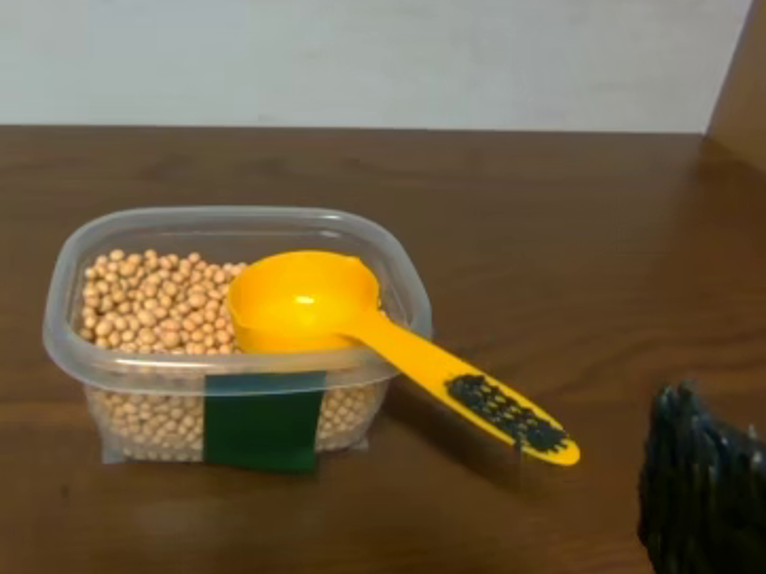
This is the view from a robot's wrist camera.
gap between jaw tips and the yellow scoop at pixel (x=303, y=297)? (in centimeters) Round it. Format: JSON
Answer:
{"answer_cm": 20}
